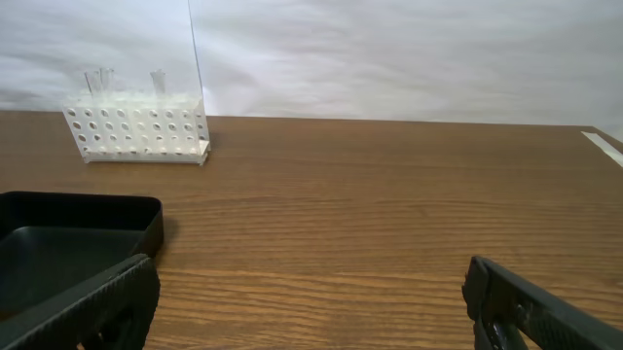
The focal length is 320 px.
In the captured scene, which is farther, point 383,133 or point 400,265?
point 383,133

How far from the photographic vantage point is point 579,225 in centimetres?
37.6

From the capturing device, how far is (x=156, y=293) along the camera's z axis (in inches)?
3.71

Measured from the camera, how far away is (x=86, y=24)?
535 millimetres

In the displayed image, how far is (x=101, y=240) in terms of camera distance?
1.081 feet

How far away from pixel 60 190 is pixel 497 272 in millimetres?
496

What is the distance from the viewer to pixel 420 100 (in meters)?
0.603

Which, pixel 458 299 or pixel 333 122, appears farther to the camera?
pixel 333 122

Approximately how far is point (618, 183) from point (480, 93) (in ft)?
0.820

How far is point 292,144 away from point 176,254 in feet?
0.882

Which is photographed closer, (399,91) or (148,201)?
(148,201)

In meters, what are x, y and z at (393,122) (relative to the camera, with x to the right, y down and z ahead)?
(0.158, -0.107, 0.613)

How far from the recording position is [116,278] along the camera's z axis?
8.0 centimetres

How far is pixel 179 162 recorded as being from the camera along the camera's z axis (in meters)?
0.469

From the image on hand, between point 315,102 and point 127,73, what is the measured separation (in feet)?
1.156

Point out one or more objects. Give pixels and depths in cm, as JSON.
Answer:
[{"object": "test tube", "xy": [157, 80], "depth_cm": 47.5}]

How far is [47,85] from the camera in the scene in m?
0.593

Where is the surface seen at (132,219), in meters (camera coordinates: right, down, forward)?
(-0.188, 0.043, 0.332)
